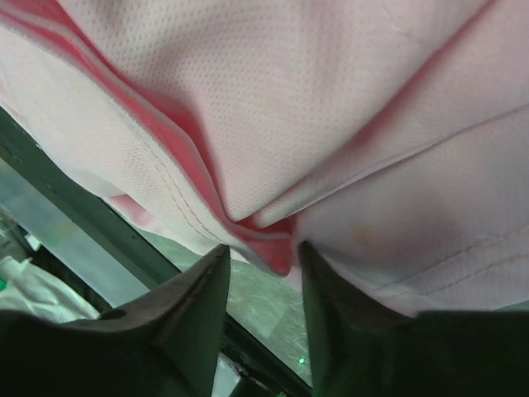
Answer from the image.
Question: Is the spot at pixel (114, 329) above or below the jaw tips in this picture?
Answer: below

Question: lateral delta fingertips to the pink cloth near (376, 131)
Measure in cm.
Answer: right by 3.1

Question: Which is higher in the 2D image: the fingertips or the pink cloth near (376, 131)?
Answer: the pink cloth near (376, 131)

